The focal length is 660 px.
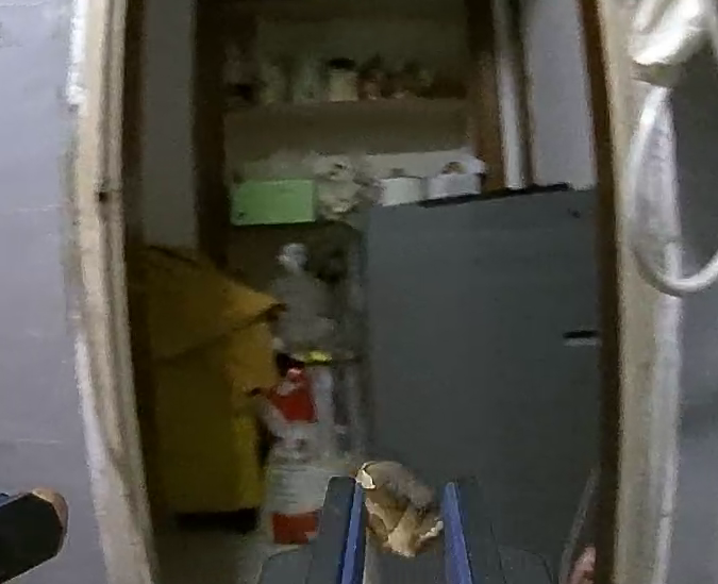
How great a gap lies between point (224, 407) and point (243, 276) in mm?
424

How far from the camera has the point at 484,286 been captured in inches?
45.57

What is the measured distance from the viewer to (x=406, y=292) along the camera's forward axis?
1143 mm

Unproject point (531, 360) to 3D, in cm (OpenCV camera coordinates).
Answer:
(31.6, 12.4, 116.9)

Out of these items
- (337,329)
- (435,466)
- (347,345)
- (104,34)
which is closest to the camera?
(104,34)

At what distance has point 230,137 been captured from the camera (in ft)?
6.643

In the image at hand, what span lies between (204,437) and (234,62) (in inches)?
46.70

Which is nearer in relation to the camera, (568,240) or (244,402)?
(568,240)

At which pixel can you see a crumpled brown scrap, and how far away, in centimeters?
(401, 506), 12.2 centimeters

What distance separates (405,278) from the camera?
3.743ft

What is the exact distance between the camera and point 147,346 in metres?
0.921

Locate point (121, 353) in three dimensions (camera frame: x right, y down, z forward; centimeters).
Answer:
(-31.3, 7.9, 82.1)

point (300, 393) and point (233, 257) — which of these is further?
point (233, 257)

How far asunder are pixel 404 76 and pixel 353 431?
3.742 feet

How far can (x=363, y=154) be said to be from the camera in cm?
207.2

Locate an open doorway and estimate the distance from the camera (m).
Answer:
[359,150], 2.070 m

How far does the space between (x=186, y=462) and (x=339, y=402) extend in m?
0.461

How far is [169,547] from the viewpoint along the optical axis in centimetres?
92.7

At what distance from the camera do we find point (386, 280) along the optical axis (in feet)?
3.732
